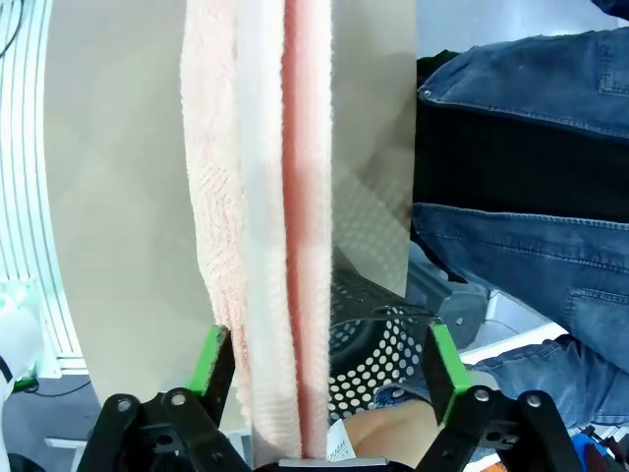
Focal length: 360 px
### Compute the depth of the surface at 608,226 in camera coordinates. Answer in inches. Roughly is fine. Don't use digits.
Eleven inches

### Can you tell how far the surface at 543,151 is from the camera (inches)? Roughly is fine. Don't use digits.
Fourteen inches

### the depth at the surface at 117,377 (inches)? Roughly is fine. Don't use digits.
Twenty-one inches

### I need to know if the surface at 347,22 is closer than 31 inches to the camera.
Yes

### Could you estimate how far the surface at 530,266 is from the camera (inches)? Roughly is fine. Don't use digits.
Sixteen inches

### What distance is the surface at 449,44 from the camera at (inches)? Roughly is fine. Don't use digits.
Fifty-seven inches

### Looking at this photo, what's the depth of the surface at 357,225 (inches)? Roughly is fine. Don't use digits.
Twenty-three inches

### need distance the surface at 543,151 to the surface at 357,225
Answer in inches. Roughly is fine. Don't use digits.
Twelve inches

